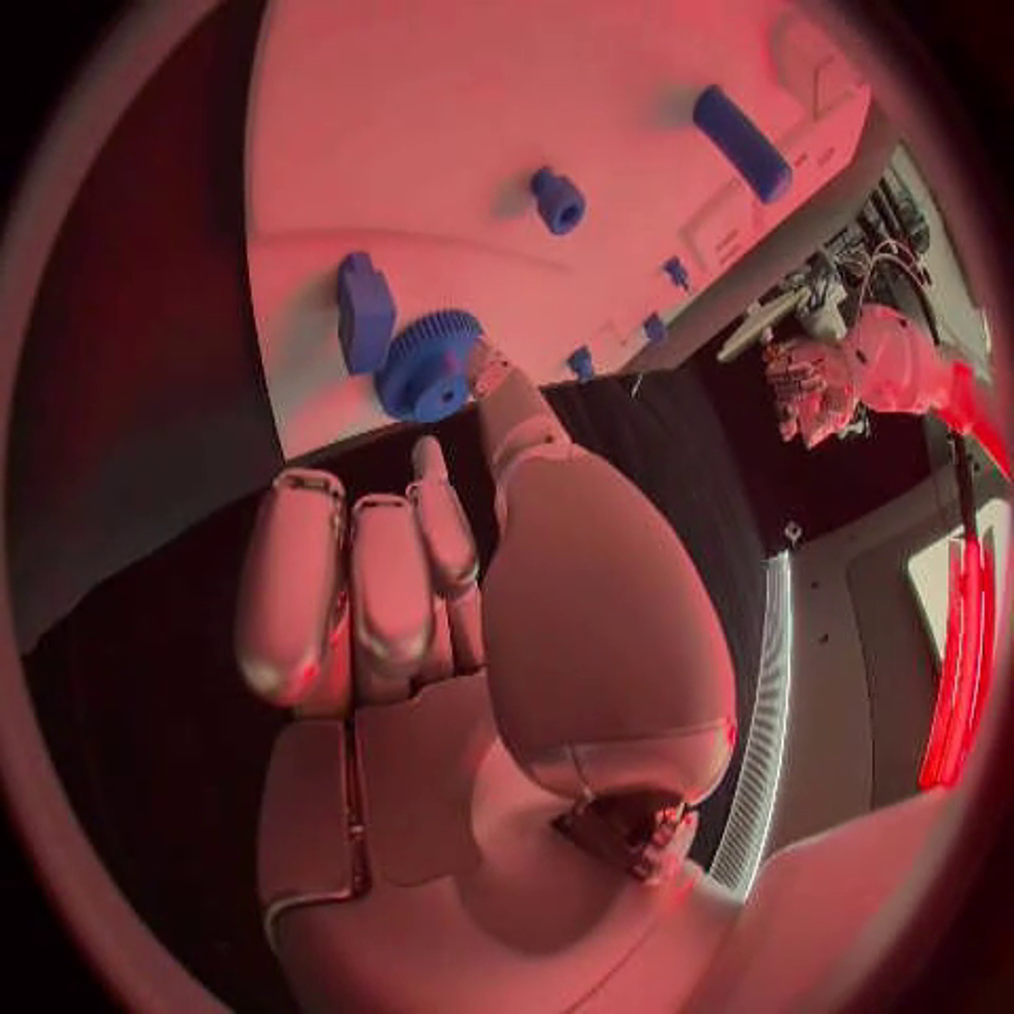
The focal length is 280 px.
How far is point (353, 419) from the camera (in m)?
0.146
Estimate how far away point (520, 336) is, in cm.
17.1
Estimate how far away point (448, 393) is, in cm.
14.2
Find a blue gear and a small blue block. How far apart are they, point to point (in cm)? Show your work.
Blue gear: pixel (423, 379), depth ~ 12.5 cm
Small blue block: pixel (368, 307), depth ~ 7.0 cm
Difference in the image plane ~ 0.3 cm
Depth difference = 12.5 - 7.0 = 5.5 cm
Total distance = sqrt(difference in the image plane**2 + depth difference**2) = sqrt(0.3**2 + 5.5**2) = 5.5 cm
